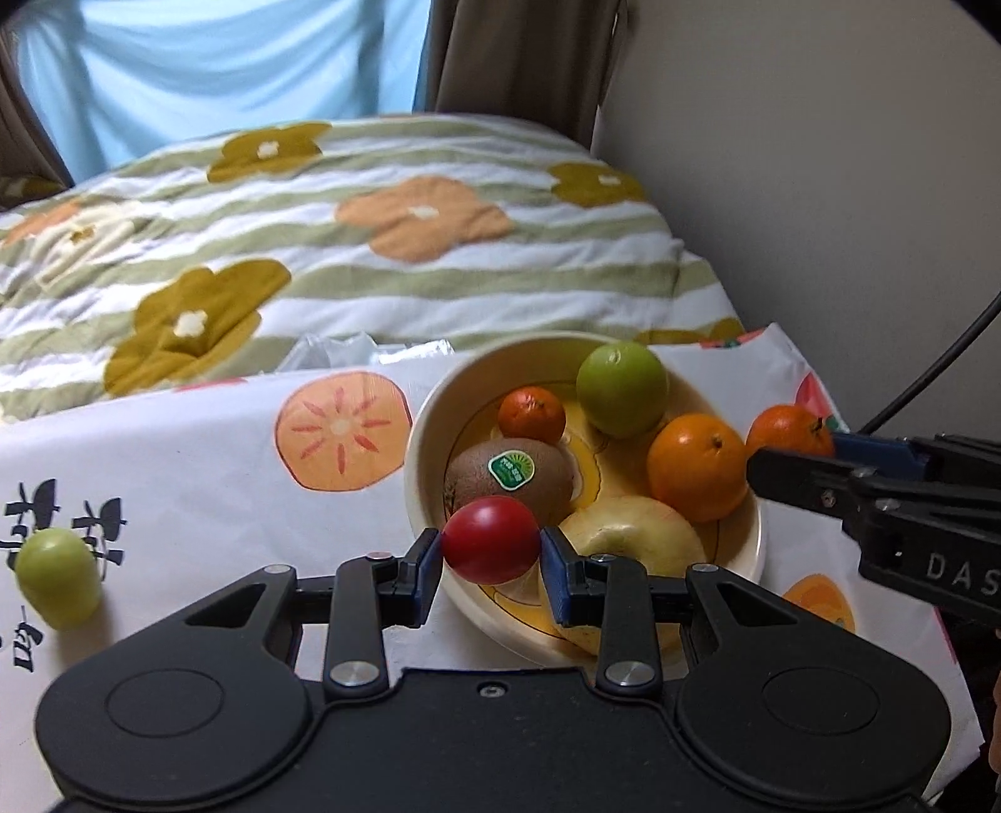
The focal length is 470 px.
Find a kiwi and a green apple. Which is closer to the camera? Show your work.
Kiwi: pixel (526, 469), depth ≈ 20.8 cm
Green apple: pixel (620, 382), depth ≈ 24.5 cm
Comparison: 20.8 < 24.5
Closer to the camera: kiwi
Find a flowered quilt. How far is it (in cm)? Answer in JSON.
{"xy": [189, 264], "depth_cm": 57.8}
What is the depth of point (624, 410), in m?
0.248
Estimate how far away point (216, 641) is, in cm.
6.3
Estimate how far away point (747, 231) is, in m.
0.779
